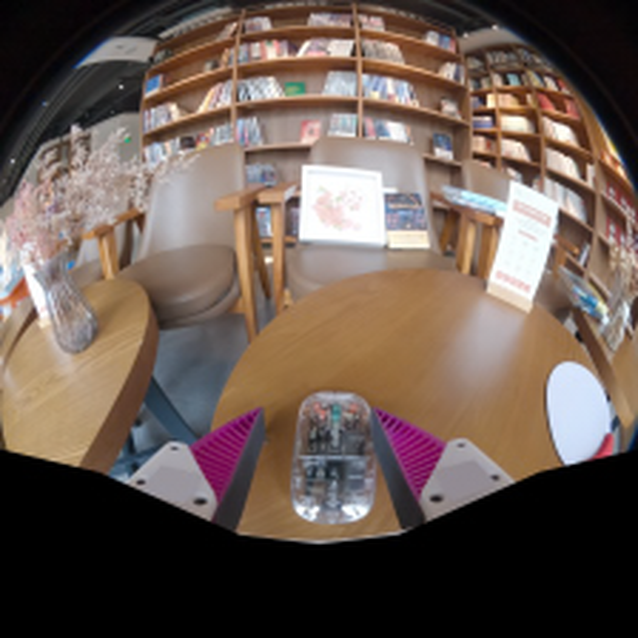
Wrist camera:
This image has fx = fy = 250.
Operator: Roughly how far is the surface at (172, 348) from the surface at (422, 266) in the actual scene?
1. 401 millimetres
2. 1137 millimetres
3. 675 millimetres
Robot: 2
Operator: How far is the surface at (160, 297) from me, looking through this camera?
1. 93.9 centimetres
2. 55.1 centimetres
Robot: 2
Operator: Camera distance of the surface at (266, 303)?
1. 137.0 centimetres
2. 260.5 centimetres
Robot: 1
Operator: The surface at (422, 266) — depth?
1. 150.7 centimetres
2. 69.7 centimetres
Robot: 2
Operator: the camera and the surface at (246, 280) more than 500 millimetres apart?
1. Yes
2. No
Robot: 1
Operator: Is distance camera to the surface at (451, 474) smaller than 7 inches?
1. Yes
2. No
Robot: 1
